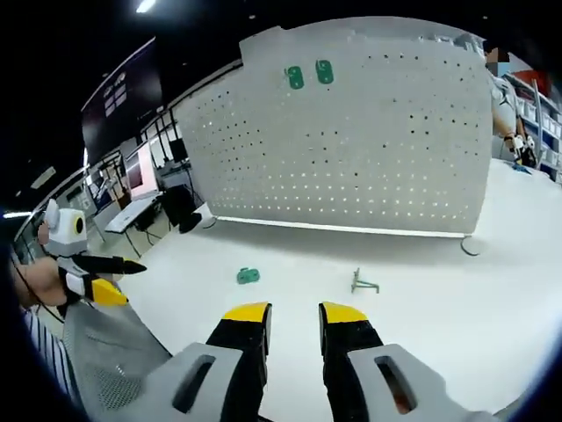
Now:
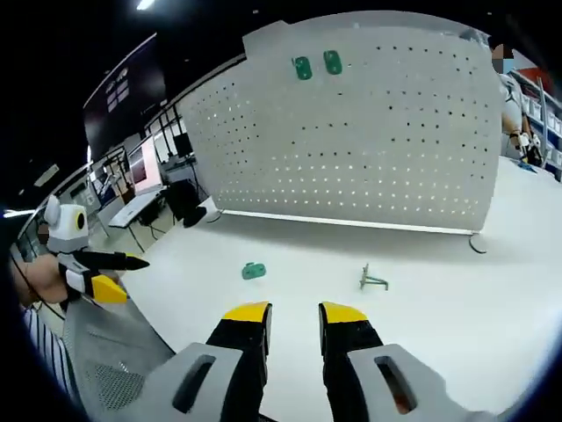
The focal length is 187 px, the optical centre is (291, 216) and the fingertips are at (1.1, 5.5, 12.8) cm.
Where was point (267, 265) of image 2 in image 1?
[261, 270]
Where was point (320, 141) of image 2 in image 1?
[312, 148]
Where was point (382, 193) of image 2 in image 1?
[373, 199]
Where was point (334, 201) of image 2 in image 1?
[326, 208]
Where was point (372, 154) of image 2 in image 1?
[363, 161]
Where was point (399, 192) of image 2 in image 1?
[390, 197]
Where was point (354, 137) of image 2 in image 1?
[345, 145]
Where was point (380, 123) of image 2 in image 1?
[372, 130]
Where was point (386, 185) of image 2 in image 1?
[377, 192]
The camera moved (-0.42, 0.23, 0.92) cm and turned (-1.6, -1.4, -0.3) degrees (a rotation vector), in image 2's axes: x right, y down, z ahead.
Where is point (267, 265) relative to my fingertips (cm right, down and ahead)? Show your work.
In image 1: (261, 270)
Lens distortion: small
Without the rotation = (261, 270) rotated by (1.6, 1.4, 0.3) degrees = (266, 264)
Shift in x = 266 - 267 = -1 px, too small to triangulate
Depth ~ 33.4 cm
Right of the camera ~ -4.4 cm
Down from the camera ~ 9.1 cm
From the fingertips = (right, down, depth) - fingertips = (-4.4, 9.1, 33.4) - (1.1, 5.5, 12.8) = (-5.5, 3.6, 20.6) cm
Would closing now pinch that exact spot? no
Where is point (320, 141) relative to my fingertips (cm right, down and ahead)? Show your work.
In image 1: (312, 148)
Lens distortion: small
Without the rotation = (312, 148) rotated by (1.6, 1.4, 0.3) degrees = (317, 142)
Shift in x = 317 - 320 = -3 px, too small to triangulate
Depth ~ 30.6 cm
Right of the camera ~ 5.1 cm
Down from the camera ~ -13.2 cm
From the fingertips = (right, down, depth) - fingertips = (5.1, -13.2, 30.6) - (1.1, 5.5, 12.8) = (4.0, -18.7, 17.8) cm
Would closing now pinch that exact spot? no
